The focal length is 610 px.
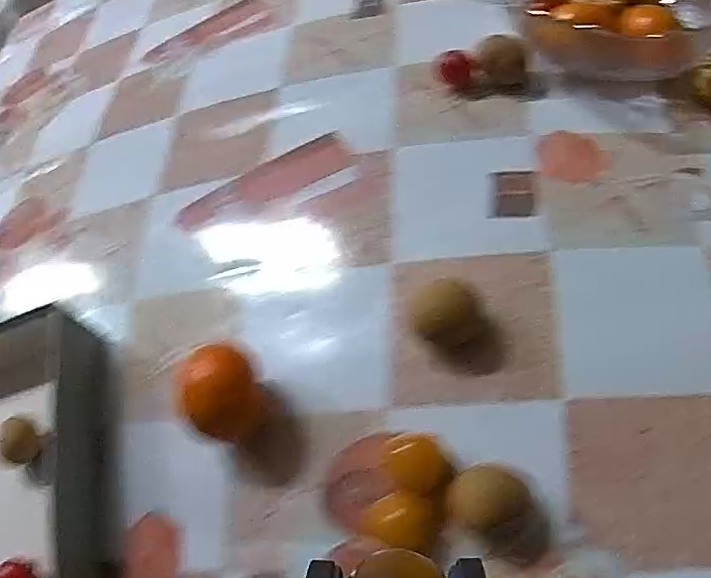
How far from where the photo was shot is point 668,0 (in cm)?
27.9

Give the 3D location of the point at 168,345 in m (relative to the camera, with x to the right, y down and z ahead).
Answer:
(-0.087, 0.024, 0.275)

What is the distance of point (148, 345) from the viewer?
279 mm

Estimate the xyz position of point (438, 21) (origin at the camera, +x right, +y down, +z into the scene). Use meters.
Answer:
(0.045, -0.159, 0.331)

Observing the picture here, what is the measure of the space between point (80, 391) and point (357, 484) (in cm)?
13.8

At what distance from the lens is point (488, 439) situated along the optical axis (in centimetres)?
21.2

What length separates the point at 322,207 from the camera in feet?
0.94

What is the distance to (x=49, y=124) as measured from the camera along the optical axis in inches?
16.09

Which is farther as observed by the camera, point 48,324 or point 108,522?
point 48,324

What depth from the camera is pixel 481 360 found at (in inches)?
8.97

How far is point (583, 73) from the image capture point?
0.27 metres

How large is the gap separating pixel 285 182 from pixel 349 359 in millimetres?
104

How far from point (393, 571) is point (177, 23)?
1.396ft

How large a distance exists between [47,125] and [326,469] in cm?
34.9

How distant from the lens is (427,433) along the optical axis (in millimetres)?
220

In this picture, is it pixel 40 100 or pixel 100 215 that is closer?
pixel 100 215

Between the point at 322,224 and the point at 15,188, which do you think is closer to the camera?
the point at 322,224

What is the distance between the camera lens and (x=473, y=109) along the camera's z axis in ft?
0.95

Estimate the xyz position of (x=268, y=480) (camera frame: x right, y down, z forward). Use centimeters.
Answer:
(-3.5, 7.4, 22.9)

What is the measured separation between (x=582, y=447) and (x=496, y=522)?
4.6cm

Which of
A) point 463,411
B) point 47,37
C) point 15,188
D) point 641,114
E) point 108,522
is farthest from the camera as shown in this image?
point 47,37

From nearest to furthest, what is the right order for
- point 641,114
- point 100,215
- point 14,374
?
point 641,114 → point 14,374 → point 100,215

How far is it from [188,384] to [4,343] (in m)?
0.14
